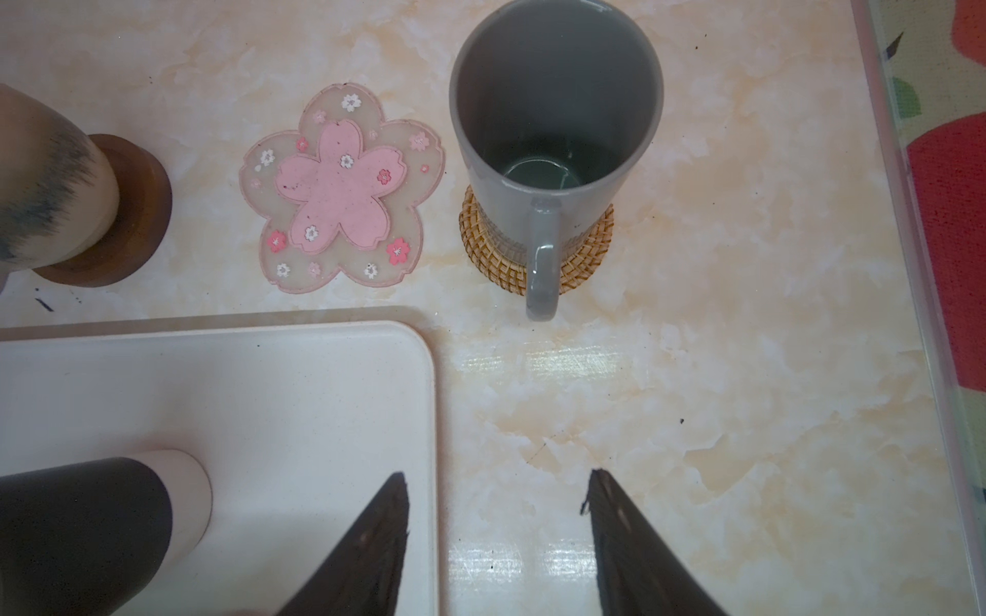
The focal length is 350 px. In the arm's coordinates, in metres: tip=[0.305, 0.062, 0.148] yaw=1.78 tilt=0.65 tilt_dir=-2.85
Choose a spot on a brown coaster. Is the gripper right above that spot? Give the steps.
Brown coaster: pixel (498, 268)
Going straight down, the gripper lands at: (506, 416)
Offset right in the picture: about -0.005 m
Offset up in the picture: about 0.092 m
Picture right, in the arm's axes = (cos(yaw), sin(yaw)) = (cos(1.78), sin(1.78)) = (-0.208, 0.978)
Picture up, in the arm's axes = (-sin(yaw), cos(yaw)) = (-0.978, -0.208)
Move = offset right * picture right + offset up * picture up = -0.005 * (-0.208, 0.978) + 0.092 * (-0.978, -0.208) = (-0.089, -0.024) m
Target = tip + move = (0.305, 0.062) + (-0.089, -0.024) = (0.216, 0.038) m
Length of the move = sqrt((-0.089)^2 + (-0.024)^2) = 0.092 m
Lined up (within 0.02 m)? 0.092 >= 0.02, so no
